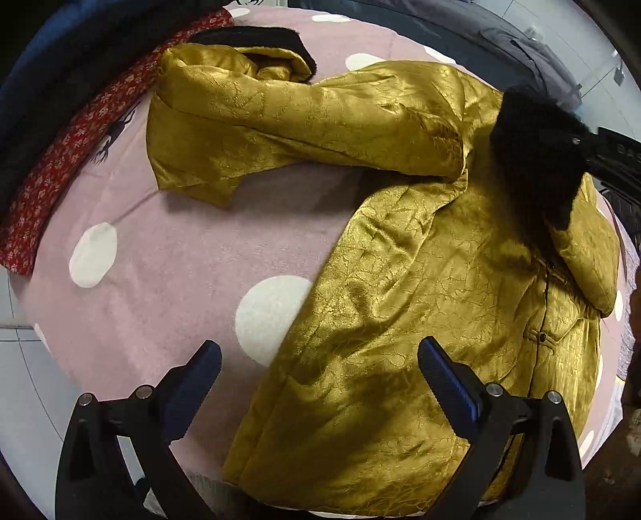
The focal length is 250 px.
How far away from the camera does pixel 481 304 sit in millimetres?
195

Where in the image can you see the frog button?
(541,337)

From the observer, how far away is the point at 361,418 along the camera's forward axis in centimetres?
16.7

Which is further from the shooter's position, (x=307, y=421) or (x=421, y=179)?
(x=421, y=179)

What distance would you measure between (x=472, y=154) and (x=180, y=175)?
30.1 centimetres

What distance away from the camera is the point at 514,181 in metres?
0.21

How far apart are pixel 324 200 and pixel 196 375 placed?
0.17 meters

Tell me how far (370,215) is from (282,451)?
0.646ft

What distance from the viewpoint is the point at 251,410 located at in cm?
16.0

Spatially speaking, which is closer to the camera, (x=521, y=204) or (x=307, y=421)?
(x=307, y=421)

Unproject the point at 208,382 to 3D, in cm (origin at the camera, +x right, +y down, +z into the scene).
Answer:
(-4.9, 4.9, 9.1)

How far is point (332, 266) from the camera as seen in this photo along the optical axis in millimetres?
180

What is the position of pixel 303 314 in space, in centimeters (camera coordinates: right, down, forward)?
(-1.3, 3.3, 17.5)

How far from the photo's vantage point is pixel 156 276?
188mm

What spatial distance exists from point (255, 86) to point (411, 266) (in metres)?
0.18

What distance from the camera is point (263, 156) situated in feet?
0.53

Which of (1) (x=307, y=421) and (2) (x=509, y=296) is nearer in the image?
(1) (x=307, y=421)

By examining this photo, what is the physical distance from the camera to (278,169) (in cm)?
21.5
